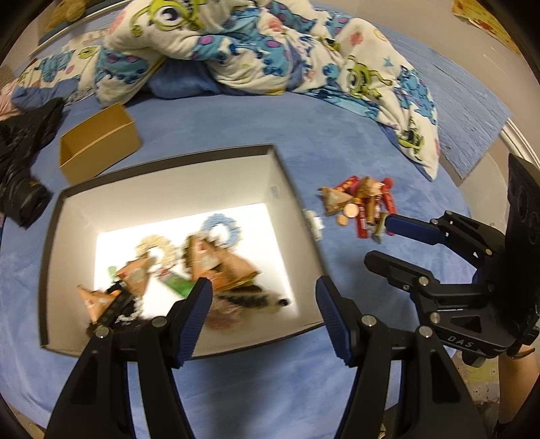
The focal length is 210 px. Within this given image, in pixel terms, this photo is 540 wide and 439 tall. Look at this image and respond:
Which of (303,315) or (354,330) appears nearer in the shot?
(354,330)

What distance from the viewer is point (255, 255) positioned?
29.3 centimetres

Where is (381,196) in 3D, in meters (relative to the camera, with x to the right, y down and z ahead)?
(0.238, -0.061, 0.373)

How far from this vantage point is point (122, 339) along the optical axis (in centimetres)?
6.3

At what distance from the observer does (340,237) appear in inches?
12.78

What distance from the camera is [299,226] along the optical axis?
208mm

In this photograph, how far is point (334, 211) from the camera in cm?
33.2

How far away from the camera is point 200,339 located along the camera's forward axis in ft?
0.739

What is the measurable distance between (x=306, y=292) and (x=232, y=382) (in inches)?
5.95

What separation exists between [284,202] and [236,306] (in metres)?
0.132

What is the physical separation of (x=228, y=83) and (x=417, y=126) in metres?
0.573

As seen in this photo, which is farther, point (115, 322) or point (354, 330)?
point (115, 322)

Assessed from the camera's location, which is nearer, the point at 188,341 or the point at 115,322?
the point at 188,341

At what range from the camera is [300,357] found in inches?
8.98

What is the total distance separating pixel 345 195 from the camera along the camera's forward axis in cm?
31.6

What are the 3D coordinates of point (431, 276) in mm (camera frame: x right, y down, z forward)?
(108, 32, 98)

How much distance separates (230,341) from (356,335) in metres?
0.206

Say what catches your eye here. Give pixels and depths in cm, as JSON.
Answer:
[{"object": "small empty tan cardboard box", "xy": [98, 144], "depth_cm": 30.0}]
